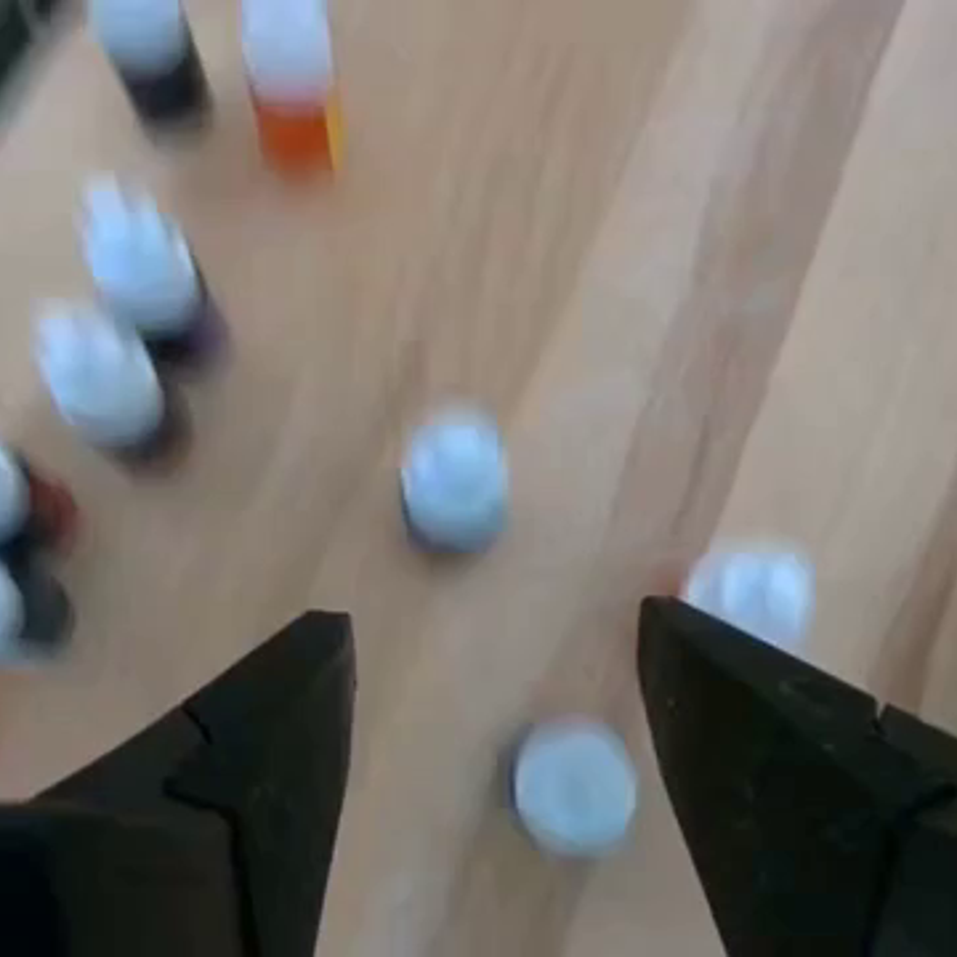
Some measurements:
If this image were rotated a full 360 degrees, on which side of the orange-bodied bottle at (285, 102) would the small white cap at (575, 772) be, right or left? right
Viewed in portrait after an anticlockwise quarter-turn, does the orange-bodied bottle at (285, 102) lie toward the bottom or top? bottom
